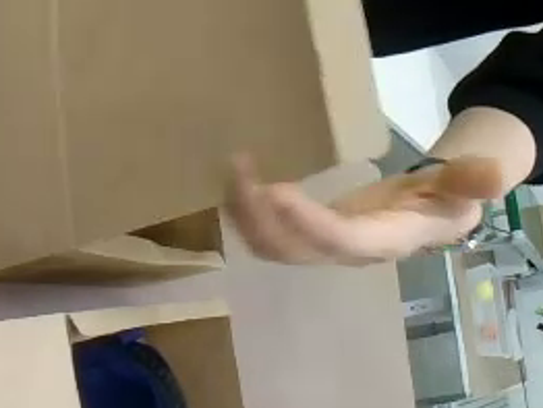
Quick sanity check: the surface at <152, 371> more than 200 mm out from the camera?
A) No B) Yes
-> B
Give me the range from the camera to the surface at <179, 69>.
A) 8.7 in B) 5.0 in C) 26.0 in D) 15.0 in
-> D
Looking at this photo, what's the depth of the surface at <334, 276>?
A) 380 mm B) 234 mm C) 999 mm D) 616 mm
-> C
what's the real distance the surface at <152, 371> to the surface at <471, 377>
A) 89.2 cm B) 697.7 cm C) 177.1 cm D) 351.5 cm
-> C
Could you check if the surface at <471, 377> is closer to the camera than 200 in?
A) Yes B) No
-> A
